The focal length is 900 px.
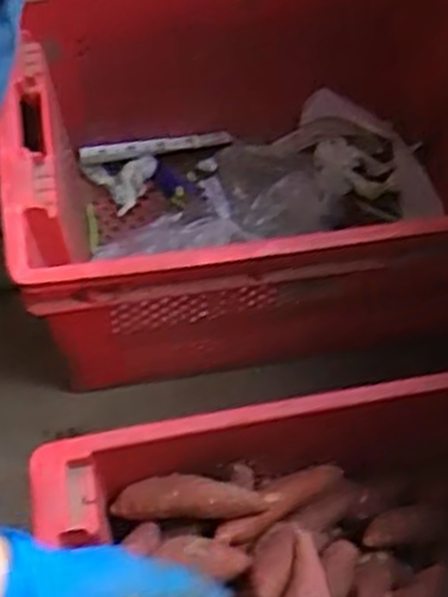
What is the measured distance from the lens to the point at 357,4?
1.168 m

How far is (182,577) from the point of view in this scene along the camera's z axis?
18.92 inches

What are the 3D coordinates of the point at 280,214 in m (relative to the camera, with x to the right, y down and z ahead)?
(0.073, -0.109, 1.163)

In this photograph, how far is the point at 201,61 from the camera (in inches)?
46.43

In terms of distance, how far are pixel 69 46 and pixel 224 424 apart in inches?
22.30

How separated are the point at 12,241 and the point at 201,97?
17.39 inches

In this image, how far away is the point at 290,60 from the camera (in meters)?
1.210

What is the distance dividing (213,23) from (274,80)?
5.18 inches

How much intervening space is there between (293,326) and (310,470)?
0.228 m

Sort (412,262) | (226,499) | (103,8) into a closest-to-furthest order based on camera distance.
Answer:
(226,499) < (412,262) < (103,8)

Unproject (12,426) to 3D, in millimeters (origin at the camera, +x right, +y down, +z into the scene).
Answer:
(-260, 156, 1120)

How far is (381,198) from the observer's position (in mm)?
1258

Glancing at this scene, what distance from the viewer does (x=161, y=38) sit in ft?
3.751

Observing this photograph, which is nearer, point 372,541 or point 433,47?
point 372,541

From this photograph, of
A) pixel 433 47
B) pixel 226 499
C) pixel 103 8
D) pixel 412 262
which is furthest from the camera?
pixel 433 47

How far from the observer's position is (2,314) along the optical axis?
1123 mm

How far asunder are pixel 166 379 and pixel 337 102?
452 mm

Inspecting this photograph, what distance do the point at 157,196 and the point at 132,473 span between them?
20.95 inches

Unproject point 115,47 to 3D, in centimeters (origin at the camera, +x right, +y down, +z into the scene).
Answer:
(-13.8, -32.0, 113.3)

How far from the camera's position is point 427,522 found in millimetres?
908

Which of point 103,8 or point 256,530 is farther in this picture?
point 103,8

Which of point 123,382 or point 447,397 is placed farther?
point 123,382

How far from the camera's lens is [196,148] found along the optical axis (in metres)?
1.267
